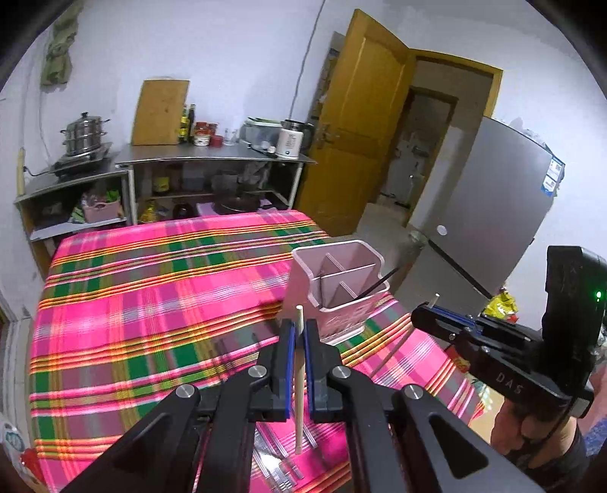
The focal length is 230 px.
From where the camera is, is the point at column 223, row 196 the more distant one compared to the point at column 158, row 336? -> Yes.
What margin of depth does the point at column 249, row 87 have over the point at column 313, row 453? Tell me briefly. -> That's about 1.01 metres.
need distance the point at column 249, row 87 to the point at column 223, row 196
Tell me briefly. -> About 0.82 metres.
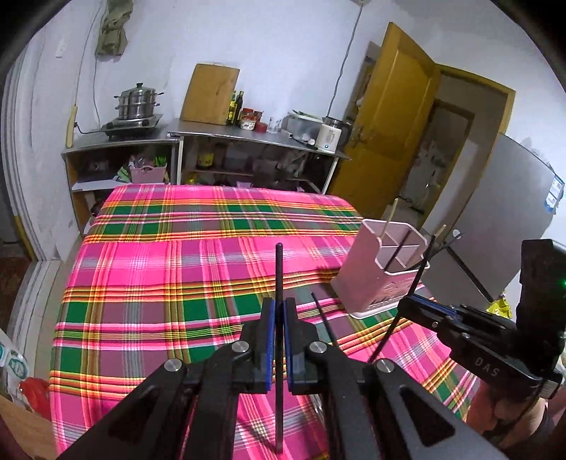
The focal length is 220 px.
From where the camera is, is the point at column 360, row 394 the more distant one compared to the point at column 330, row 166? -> No.
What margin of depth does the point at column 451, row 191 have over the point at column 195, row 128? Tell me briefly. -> That's about 1.17 metres.
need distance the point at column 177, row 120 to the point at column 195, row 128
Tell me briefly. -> About 0.31 metres.
